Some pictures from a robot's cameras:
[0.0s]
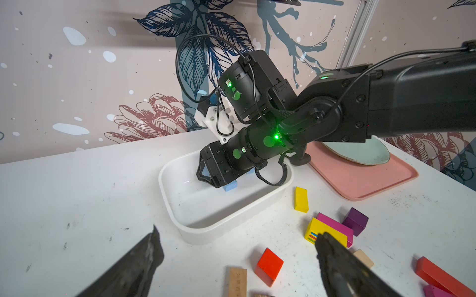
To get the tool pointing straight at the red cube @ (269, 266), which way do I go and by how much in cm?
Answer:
4.5 right; 16.1 down
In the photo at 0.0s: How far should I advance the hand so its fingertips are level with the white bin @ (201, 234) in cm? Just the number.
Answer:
9.6
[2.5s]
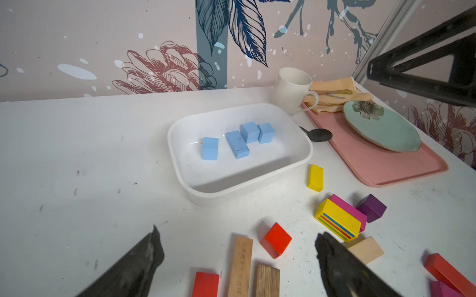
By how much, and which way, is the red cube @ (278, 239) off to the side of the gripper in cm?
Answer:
5.7 right
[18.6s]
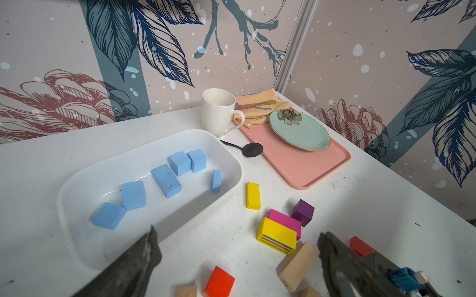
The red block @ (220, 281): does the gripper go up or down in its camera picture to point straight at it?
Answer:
down
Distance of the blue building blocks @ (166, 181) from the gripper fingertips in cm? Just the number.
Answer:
25.2
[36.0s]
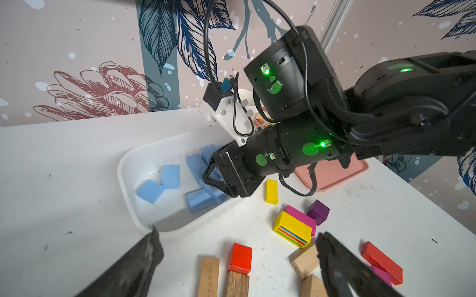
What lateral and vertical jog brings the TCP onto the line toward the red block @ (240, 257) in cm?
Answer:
0.6 right; 15.3 down
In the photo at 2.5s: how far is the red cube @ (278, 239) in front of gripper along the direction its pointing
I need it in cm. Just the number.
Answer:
8.9
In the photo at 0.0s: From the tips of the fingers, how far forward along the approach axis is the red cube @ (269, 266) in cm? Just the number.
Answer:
7.6
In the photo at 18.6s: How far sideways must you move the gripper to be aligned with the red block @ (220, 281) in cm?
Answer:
2.1 left
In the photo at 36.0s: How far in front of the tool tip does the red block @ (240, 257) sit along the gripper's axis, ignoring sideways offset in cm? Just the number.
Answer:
8.3
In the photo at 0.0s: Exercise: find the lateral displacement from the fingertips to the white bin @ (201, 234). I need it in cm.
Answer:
5.0 left
